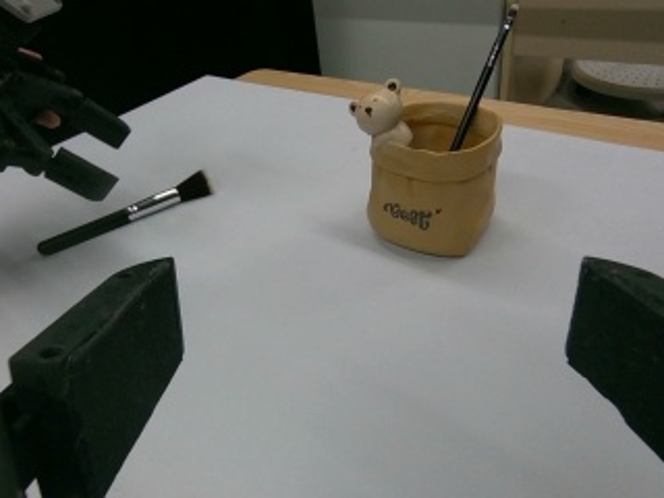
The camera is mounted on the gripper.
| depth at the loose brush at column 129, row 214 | 38.0cm |
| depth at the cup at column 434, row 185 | 25.7cm |
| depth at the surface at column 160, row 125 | 55.1cm |
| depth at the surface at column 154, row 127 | 54.6cm |
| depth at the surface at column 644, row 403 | 7.9cm |
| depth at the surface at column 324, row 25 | 165.8cm |
